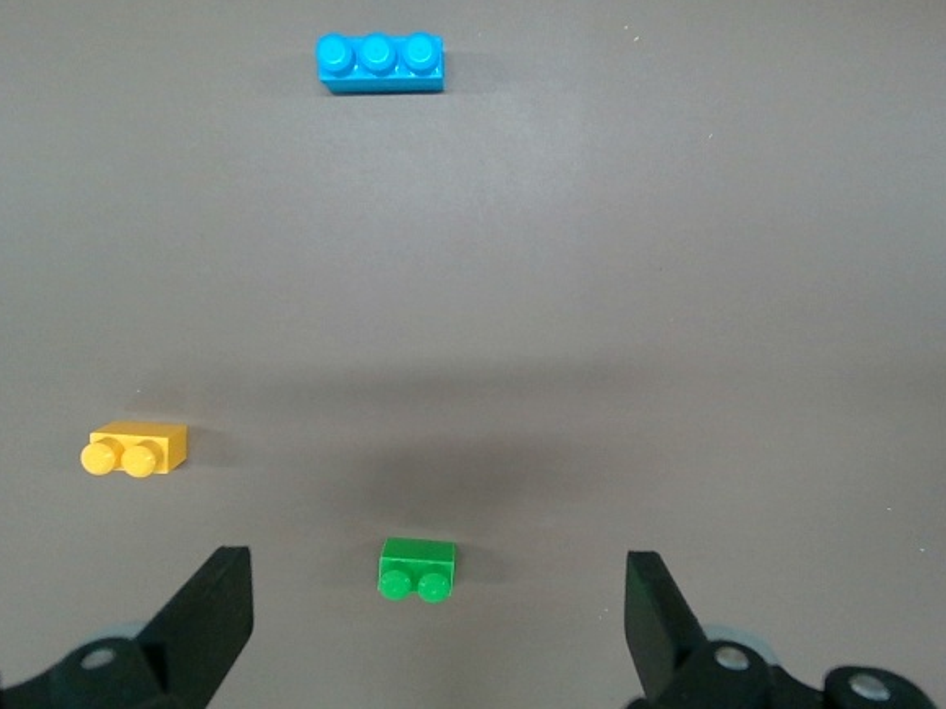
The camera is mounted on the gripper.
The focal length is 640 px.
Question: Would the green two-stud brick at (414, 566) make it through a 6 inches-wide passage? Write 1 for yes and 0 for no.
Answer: 1

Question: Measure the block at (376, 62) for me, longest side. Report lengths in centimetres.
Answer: Probably 9.2 centimetres.

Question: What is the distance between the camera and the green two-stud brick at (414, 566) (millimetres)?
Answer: Depth: 531 millimetres.

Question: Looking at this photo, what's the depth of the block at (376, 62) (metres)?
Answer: Estimated at 0.462 metres.

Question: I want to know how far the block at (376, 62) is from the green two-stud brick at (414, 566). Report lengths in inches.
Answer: They're about 15.8 inches apart.

